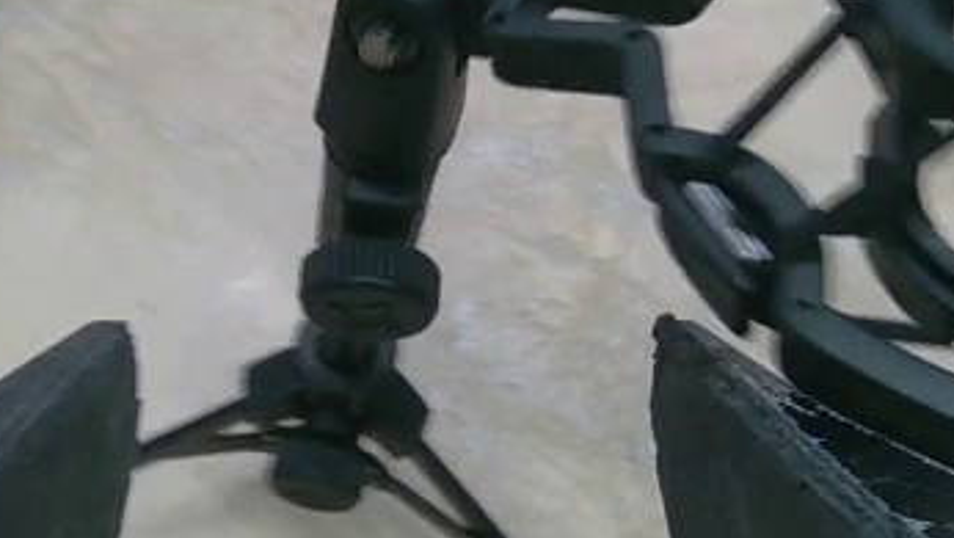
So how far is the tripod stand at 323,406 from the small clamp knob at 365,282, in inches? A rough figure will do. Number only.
3

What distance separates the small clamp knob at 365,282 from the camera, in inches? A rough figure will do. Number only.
7

